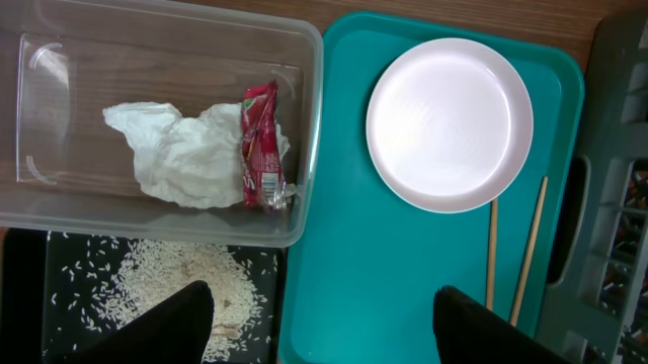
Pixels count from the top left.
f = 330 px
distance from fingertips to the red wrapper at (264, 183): 0.236 m
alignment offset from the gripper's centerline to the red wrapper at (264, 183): left 0.059 m, down 0.071 m
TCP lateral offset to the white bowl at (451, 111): right 0.142 m
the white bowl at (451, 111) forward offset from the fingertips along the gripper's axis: 0.297 m
